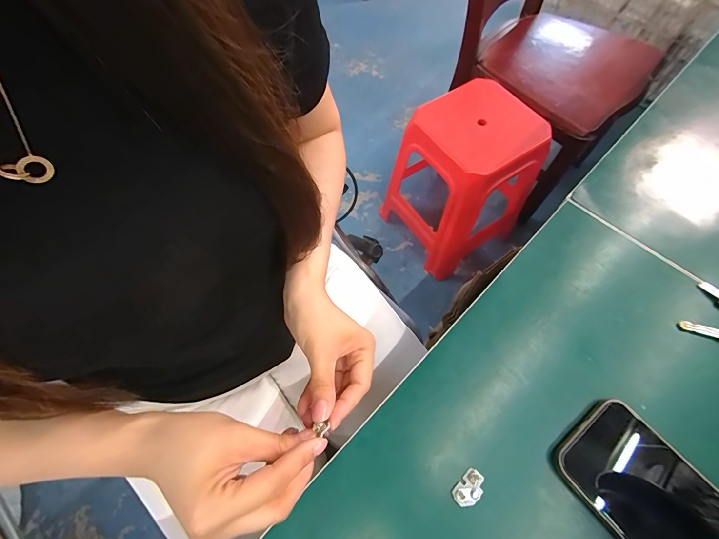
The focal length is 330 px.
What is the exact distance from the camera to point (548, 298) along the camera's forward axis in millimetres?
314

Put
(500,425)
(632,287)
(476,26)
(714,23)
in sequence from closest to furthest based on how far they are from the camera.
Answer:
(500,425)
(632,287)
(476,26)
(714,23)

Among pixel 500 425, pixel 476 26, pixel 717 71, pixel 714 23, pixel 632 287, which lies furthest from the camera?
pixel 714 23

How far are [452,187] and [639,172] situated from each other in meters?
0.457

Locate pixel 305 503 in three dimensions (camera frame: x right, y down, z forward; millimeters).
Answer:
(-40, 172, 241)

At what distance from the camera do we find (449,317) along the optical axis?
0.673 m

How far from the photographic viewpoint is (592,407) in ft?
0.896

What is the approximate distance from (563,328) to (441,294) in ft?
2.674

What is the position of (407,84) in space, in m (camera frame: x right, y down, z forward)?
(0.253, -0.985, 1.745)

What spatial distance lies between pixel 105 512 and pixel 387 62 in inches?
87.27

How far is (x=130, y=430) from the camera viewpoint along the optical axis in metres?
0.229

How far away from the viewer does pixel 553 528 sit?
23.8cm

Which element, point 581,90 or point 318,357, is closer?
point 318,357

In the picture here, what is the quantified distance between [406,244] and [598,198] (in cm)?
82.5

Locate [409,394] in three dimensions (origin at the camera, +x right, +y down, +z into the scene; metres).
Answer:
(0.043, 0.107, 0.281)

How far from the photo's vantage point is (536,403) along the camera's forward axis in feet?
0.901

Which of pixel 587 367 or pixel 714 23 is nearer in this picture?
pixel 587 367

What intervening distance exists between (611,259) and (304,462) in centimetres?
34.2

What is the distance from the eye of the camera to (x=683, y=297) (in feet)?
1.016

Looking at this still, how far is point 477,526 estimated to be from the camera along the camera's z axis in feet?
0.781

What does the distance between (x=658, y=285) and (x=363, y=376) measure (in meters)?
0.294

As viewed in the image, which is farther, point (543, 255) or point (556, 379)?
point (543, 255)

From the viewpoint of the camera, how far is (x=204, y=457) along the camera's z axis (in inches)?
8.38
